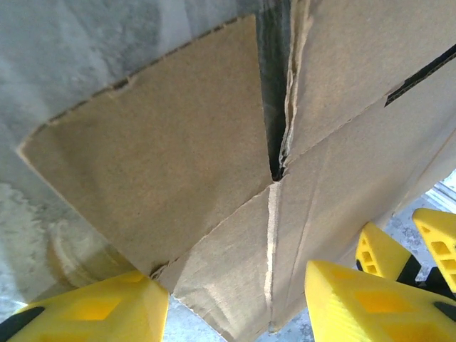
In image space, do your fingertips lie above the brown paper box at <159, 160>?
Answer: No.
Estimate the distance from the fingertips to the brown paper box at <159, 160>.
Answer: Looks like 54 millimetres.
